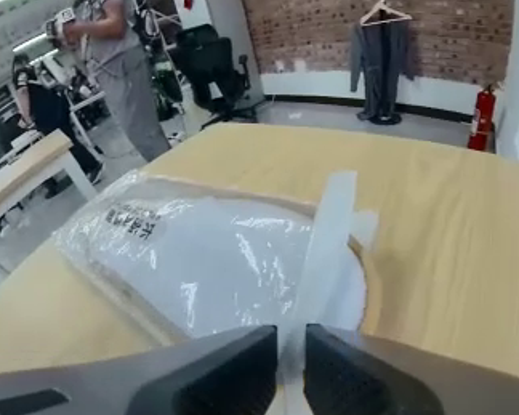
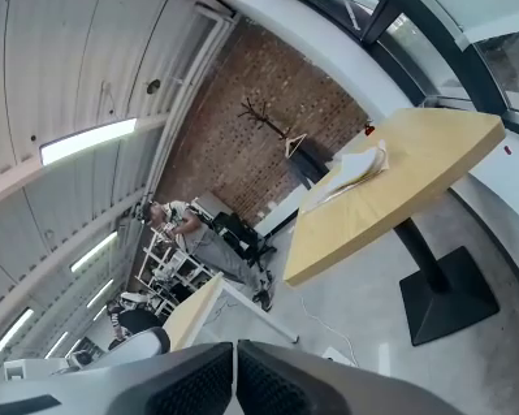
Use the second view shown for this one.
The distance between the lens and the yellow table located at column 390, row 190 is 42 cm.
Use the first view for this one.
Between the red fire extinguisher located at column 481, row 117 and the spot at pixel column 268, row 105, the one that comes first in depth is the red fire extinguisher located at column 481, row 117.
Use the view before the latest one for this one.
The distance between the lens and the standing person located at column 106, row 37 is 113 cm.
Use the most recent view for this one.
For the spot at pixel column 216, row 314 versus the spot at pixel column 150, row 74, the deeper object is the spot at pixel column 216, row 314.
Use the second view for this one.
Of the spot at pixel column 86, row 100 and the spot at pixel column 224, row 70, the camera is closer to the spot at pixel column 86, row 100.
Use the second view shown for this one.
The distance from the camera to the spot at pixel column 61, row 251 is 238 cm.
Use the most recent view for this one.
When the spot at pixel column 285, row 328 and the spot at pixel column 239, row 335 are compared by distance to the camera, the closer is the spot at pixel column 285, row 328.
